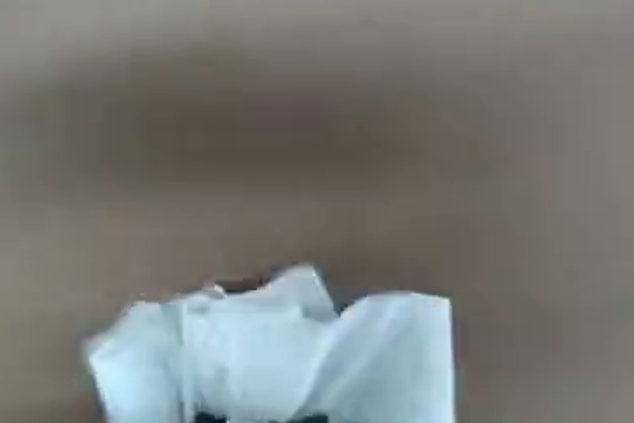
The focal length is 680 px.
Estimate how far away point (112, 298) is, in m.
0.157
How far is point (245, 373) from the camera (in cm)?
15.4
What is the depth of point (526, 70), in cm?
14.1
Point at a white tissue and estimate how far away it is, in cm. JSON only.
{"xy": [395, 401], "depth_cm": 16.3}
